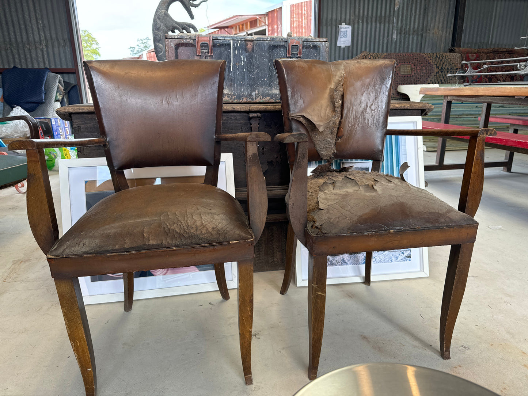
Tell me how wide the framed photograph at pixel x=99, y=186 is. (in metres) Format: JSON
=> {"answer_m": 0.74}
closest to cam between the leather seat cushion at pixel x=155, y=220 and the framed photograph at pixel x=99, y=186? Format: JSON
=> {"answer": "leather seat cushion"}
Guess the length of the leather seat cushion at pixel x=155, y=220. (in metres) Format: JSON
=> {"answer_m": 0.46}
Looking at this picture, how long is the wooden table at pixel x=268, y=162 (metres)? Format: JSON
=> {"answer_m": 1.43}
